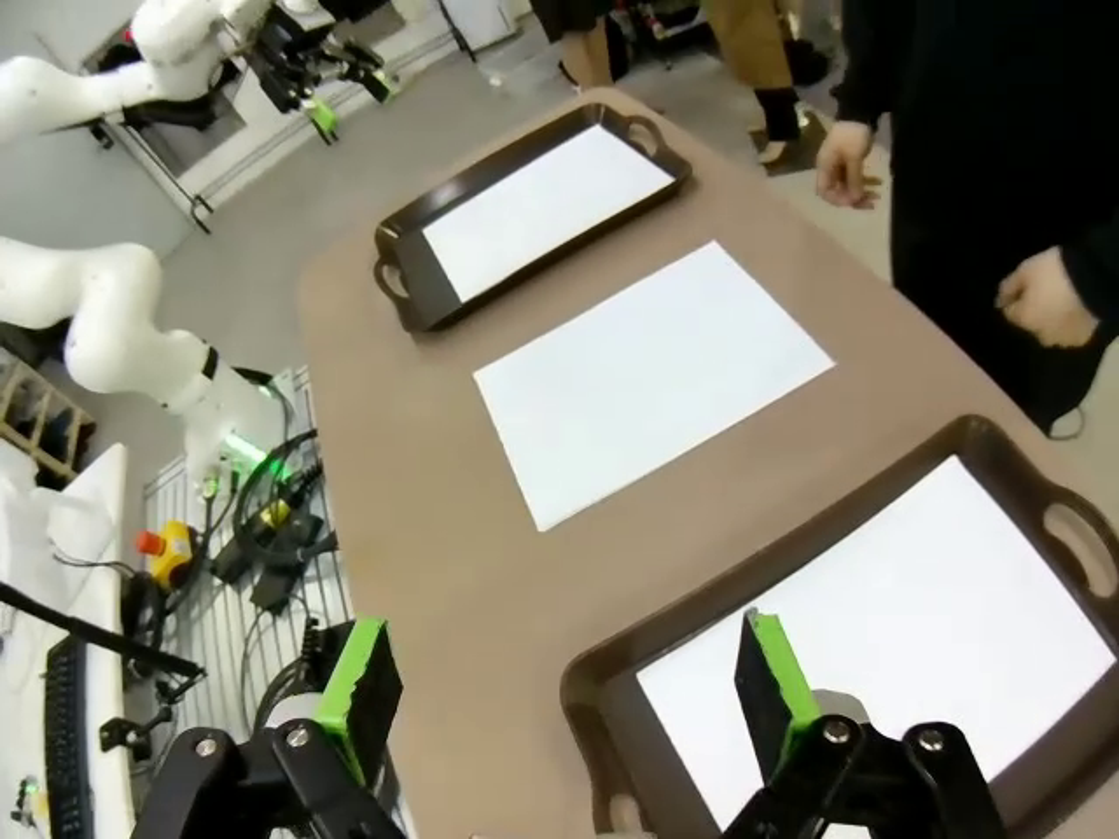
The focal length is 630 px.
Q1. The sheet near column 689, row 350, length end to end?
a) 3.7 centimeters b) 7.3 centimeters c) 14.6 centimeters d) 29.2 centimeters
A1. d

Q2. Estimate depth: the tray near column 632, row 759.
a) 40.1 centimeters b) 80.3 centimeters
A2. a

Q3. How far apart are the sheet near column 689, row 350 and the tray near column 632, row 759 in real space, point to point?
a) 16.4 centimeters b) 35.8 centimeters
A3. b

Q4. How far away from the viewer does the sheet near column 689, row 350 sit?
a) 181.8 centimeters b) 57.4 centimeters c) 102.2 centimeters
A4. b

